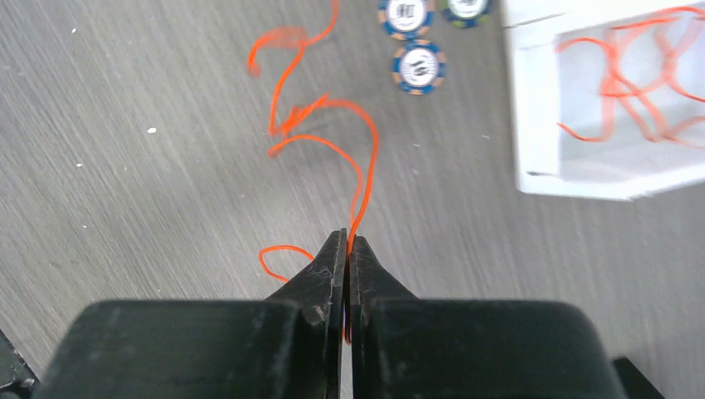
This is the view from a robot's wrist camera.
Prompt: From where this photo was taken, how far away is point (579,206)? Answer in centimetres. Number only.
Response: 32.0

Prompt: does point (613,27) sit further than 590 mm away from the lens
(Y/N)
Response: N

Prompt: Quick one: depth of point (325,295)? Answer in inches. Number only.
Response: 3.3

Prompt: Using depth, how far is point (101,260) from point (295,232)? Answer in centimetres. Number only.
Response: 16.0

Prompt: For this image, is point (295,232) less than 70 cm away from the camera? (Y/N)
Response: Y

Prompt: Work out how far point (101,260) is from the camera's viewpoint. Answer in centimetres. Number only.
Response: 29.3

